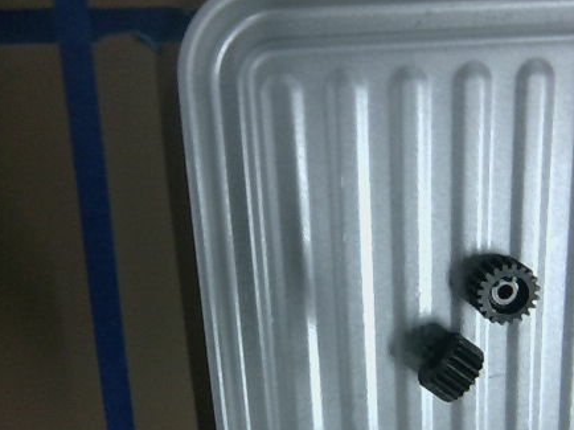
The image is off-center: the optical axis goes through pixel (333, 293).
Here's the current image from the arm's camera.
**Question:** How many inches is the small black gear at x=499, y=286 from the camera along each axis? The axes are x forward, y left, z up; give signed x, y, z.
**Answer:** (8.1, -2.2, 0.1)

